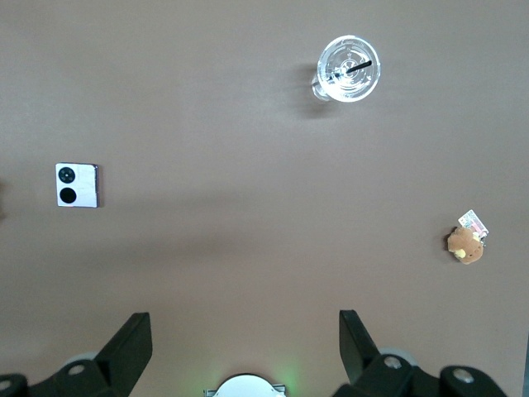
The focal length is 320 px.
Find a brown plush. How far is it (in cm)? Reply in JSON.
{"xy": [465, 244], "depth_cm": 66.4}
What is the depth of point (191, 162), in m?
0.638
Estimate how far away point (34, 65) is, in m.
0.592
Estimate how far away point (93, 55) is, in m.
0.594
